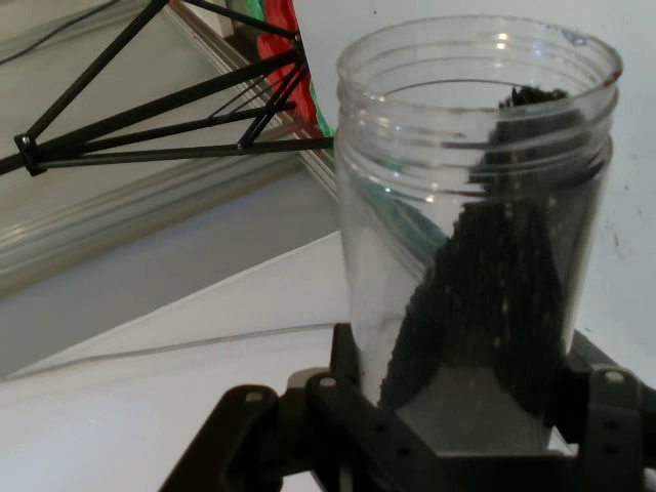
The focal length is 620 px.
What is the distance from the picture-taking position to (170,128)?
106.5 cm

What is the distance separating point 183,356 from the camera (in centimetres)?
87.5

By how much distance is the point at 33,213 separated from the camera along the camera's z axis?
136.0 cm

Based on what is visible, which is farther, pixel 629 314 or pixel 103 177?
pixel 103 177

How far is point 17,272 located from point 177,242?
30.4 centimetres

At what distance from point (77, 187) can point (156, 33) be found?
1.21 m

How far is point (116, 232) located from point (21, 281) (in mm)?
186

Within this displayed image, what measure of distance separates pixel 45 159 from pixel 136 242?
0.884 feet

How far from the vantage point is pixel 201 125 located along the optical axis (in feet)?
3.60

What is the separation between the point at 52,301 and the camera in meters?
1.06

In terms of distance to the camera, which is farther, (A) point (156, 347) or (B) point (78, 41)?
(B) point (78, 41)

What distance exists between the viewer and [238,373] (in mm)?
824

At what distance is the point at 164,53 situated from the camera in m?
2.16

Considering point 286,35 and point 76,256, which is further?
point 76,256

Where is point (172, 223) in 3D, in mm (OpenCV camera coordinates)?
(-292, -42, 1171)

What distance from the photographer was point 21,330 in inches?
39.93

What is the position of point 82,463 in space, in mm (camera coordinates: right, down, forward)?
(-300, 267, 766)
